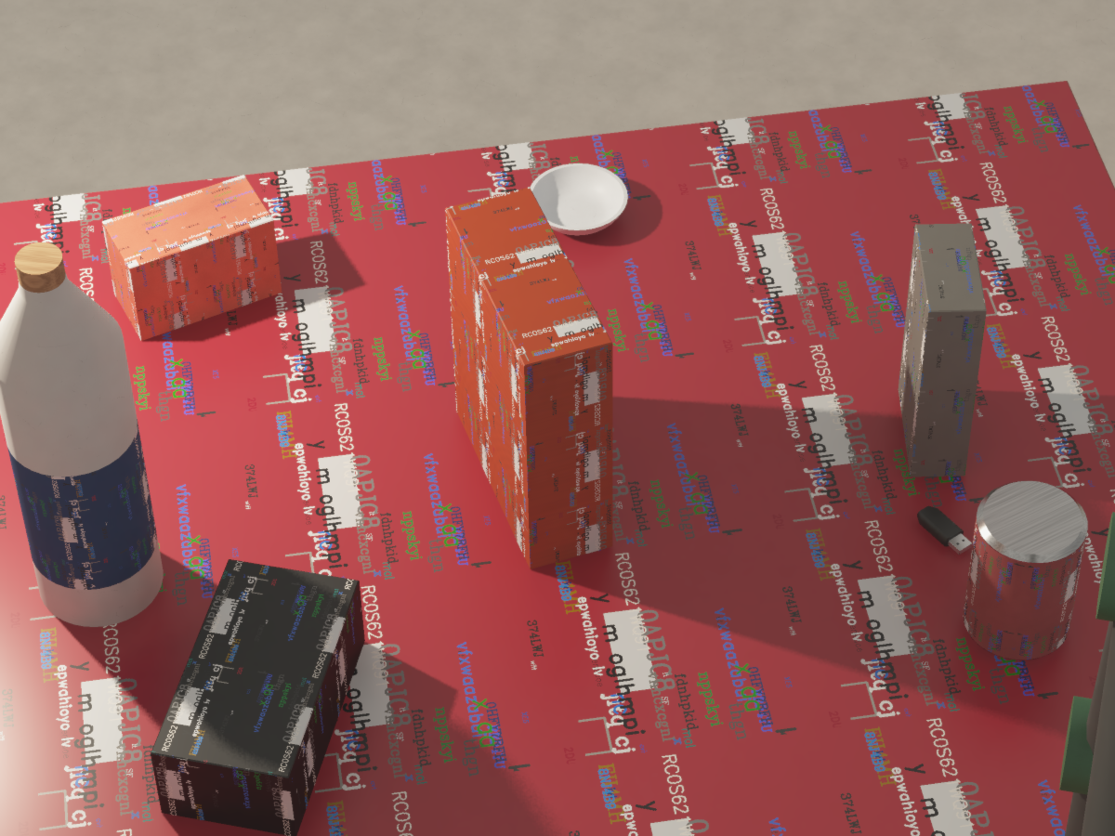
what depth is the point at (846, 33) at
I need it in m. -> 3.97
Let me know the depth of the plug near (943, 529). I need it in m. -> 2.06
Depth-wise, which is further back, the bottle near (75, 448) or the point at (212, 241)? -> point at (212, 241)
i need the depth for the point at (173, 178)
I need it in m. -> 3.78
